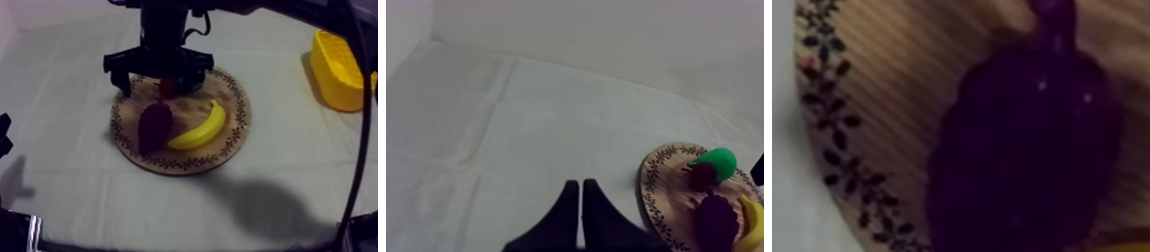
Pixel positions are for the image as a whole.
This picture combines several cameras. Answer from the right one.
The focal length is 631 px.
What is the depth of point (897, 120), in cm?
25.3
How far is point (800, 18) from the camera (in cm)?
24.6
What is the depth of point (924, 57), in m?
0.25
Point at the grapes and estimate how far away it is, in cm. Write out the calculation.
Location: (1020, 165)
Opposite edges: (944, 116), (1107, 191)
Span in pixels = sqrt((1107 - 944)^2 + (191 - 116)^2) = 179 px
Real span: about 6.2 cm
Depth = focal length * real span / span in pixels = 631 * 6.2 / 179 = 21.9 cm
